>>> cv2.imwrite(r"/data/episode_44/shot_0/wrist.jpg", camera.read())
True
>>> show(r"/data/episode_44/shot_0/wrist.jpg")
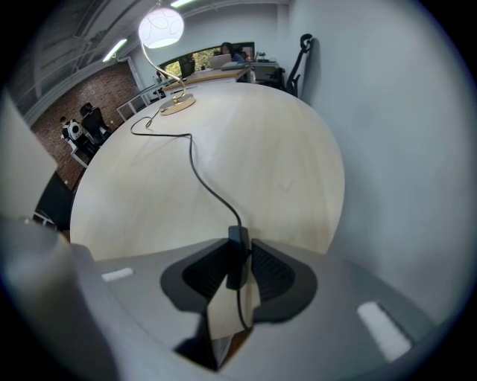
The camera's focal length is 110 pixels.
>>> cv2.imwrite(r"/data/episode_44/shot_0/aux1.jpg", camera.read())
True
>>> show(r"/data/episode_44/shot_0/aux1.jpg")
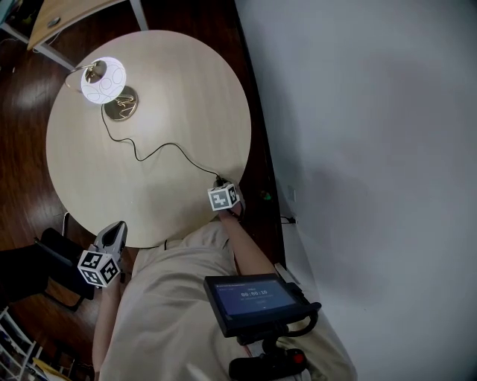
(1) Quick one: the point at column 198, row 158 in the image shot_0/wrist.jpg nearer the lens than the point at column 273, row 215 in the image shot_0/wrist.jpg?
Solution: No.
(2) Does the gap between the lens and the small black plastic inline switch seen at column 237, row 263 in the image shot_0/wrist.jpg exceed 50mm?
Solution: Yes.
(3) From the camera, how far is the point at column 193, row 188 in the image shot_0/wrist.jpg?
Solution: Roughly 159mm.
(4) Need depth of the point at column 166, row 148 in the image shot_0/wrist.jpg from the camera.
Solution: Roughly 221mm.
